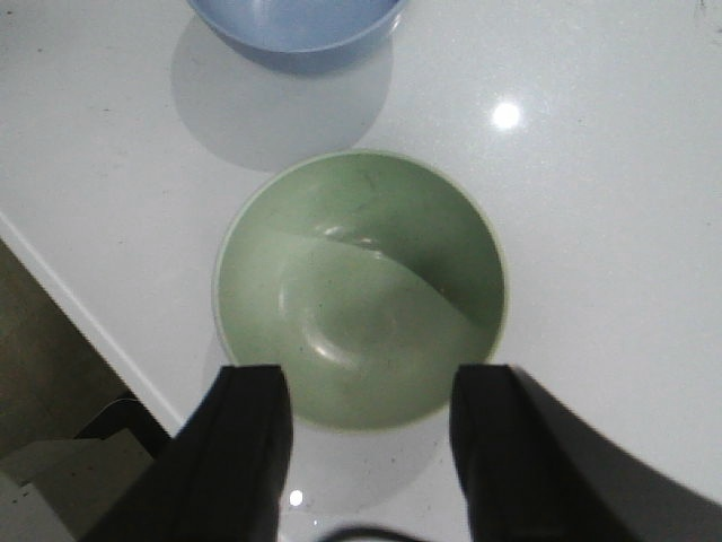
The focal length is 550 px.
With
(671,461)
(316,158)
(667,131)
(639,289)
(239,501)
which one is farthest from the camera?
(667,131)

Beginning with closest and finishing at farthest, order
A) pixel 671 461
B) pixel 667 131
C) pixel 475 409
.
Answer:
1. pixel 475 409
2. pixel 671 461
3. pixel 667 131

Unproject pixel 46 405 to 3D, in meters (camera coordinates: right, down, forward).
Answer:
(-0.605, 0.288, 1.092)

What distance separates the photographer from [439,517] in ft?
0.930

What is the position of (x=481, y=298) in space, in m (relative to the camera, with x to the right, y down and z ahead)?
(0.057, 0.019, 0.257)

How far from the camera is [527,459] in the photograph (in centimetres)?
8.3

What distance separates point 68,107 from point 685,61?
1.247 feet

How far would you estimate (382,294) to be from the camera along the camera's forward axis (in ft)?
0.984

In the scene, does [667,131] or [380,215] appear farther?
[667,131]

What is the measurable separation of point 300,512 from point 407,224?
0.158 metres

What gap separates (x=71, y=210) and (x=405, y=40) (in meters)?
0.228

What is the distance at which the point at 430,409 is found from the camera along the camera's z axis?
0.779 feet

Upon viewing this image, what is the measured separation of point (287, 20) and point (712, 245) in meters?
0.285

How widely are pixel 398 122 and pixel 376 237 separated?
0.260 ft

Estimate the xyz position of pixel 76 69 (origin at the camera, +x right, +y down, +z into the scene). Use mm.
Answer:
(-177, -118, 353)

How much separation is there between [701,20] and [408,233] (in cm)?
23.7

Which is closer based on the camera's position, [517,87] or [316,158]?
[316,158]

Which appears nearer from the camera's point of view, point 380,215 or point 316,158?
point 316,158

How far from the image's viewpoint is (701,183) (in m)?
0.322

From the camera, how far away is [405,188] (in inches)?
10.78

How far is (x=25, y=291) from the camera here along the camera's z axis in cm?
115.1

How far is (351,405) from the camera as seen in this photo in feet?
0.863

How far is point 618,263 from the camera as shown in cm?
31.2
